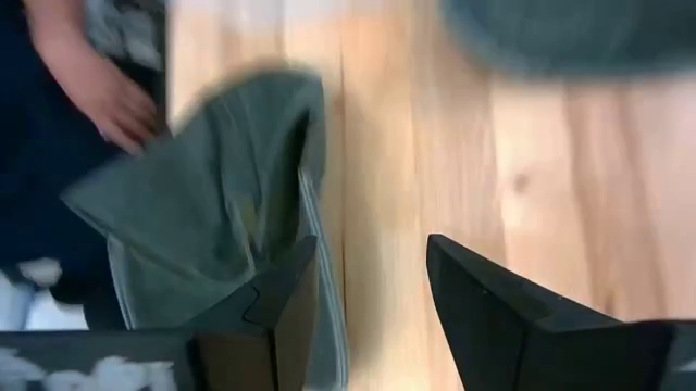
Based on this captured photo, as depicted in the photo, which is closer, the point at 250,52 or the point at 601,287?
the point at 601,287

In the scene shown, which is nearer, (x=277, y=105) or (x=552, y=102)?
(x=552, y=102)

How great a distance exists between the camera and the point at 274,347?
60 mm

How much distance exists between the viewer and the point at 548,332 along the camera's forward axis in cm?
5.4

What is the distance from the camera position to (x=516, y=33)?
0.175 metres

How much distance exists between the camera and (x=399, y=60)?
0.207 meters

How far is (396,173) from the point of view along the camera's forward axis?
0.205m

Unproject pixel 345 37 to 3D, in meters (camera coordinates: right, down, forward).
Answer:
(-0.001, -0.102, 0.227)

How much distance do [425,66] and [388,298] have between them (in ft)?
0.439

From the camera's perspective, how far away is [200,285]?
0.788ft

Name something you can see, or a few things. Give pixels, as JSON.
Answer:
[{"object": "crumpled grey-green hat", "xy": [207, 206]}]

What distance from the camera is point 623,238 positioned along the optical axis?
0.510 feet

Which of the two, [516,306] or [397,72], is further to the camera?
[397,72]

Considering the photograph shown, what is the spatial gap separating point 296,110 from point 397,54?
0.070 metres

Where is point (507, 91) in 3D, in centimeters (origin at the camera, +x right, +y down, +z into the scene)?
(8.1, -5.3, 17.7)

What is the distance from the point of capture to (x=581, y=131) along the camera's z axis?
16.3 cm

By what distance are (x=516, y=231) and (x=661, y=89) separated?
0.086 metres

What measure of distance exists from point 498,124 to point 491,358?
0.138 m
